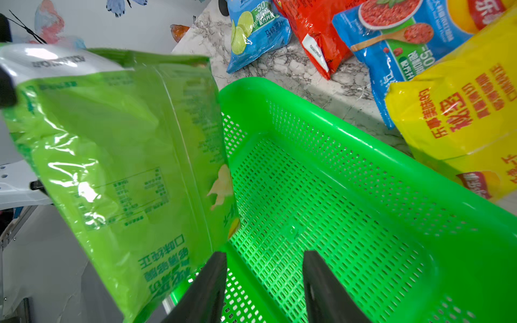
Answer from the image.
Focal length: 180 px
Relative to the basket at (417, 245), is the green bag at (114, 121) on the left or the right in the image?
Answer:
Left
The green bag at (114, 121) is fixed in place; which horizontal direction should the blue bag at (261, 29) be shifted to reach it?
Answer:
Left
With the yellow bag at (453, 110) as reference, answer right or left: where is the green bag at (114, 121) in the image?
Answer:
Left
From the camera's viewpoint, does the basket at (417, 245) sit closer or farther than the blue bag at (261, 29)?
Answer:
Closer
Would the fingertips overshoot the green bag at (114, 121) if the gripper advanced 2.4 cm?
Answer:
Nope
Should the yellow bag at (453, 110) go down or up in the frame in order to reach the basket at (417, 245)?
Answer:
Down
